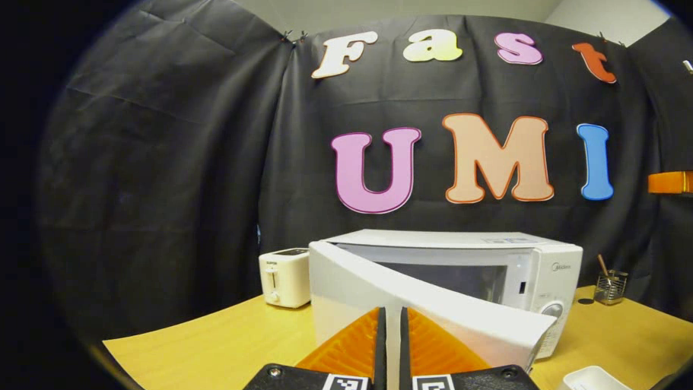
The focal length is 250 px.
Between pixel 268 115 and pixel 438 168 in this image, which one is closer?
pixel 438 168

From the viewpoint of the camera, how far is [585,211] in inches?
17.98

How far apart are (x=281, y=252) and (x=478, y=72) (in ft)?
2.898

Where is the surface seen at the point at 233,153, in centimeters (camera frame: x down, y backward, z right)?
(-16.3, -78.2, -40.1)

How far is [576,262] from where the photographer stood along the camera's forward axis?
19.3 centimetres

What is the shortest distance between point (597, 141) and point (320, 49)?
3.972 feet

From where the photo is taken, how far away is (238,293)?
72.7cm

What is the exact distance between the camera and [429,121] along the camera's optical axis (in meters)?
0.680

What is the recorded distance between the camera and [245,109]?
2.716 ft

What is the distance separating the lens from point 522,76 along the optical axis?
0.564 meters

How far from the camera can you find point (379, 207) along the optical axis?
2.395 feet

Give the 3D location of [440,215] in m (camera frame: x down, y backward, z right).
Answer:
(0.065, -0.644, 0.262)

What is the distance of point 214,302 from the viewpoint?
62.1 centimetres

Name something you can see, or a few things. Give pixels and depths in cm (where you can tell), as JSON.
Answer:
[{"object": "wooden table", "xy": [212, 361]}, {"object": "toaster", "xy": [285, 276], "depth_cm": 54.5}, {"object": "white microwave oven", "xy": [517, 268], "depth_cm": 22.7}]

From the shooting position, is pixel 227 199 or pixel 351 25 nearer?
pixel 227 199

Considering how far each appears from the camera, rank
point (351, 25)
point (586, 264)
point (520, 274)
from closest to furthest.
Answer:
1. point (520, 274)
2. point (586, 264)
3. point (351, 25)

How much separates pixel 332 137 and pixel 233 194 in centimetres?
41.2

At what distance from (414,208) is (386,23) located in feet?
3.096
